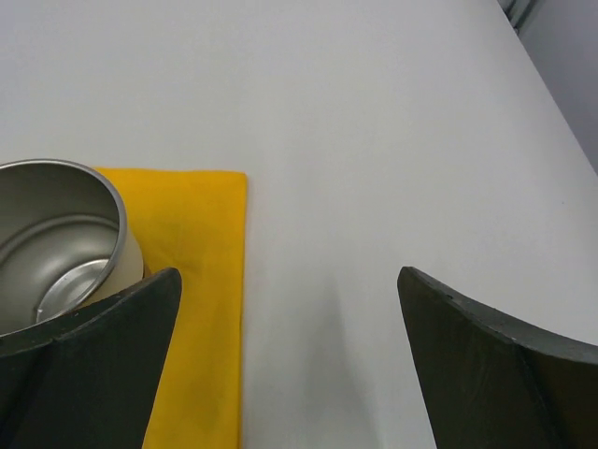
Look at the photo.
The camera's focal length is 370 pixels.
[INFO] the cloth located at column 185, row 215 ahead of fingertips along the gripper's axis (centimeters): 8.2
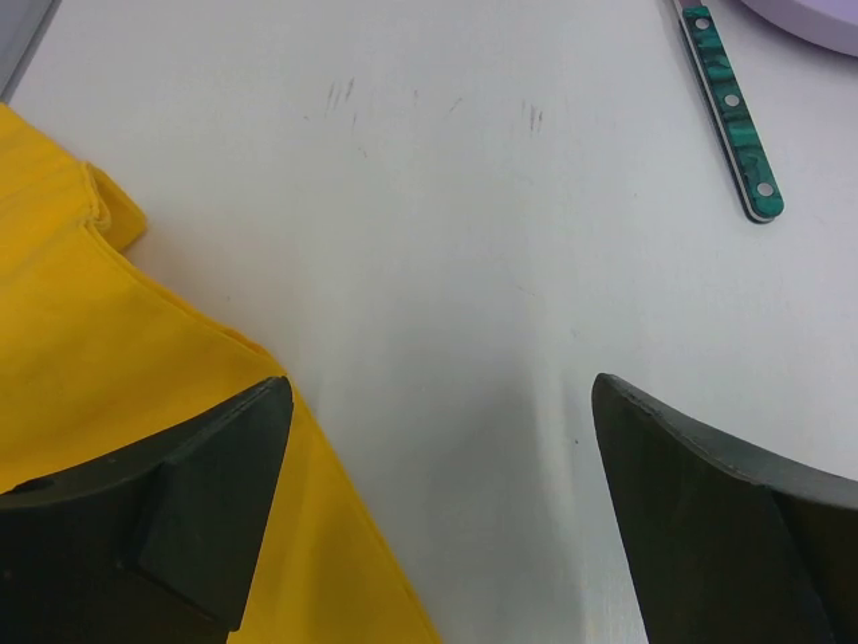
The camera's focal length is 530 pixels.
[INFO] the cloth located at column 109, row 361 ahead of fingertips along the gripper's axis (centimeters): 1.4
